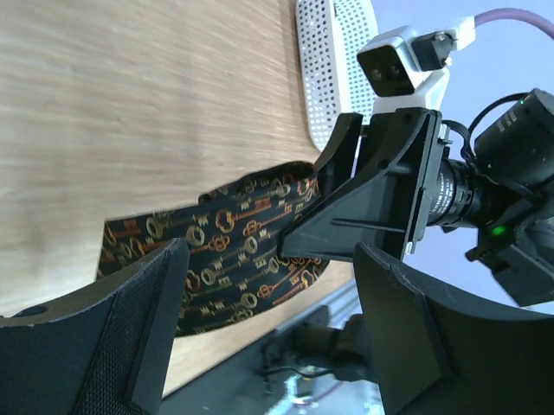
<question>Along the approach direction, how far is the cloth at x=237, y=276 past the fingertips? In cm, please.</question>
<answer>1.2 cm</answer>
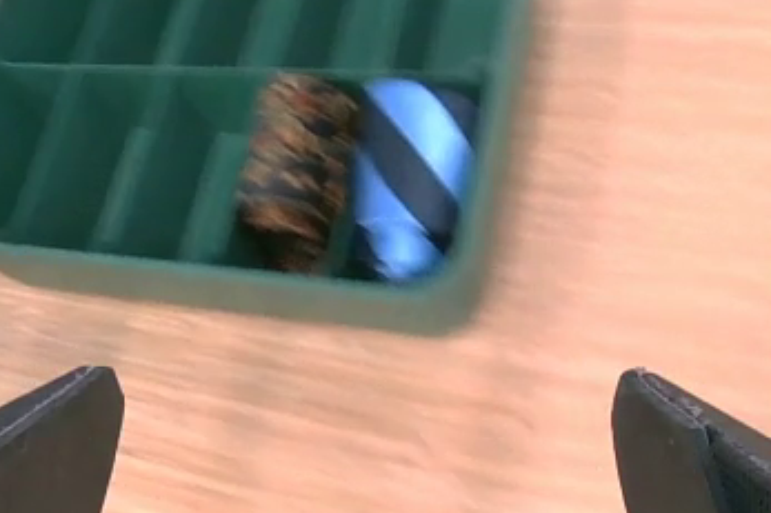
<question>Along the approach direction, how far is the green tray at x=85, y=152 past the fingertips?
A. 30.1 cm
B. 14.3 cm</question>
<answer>A</answer>
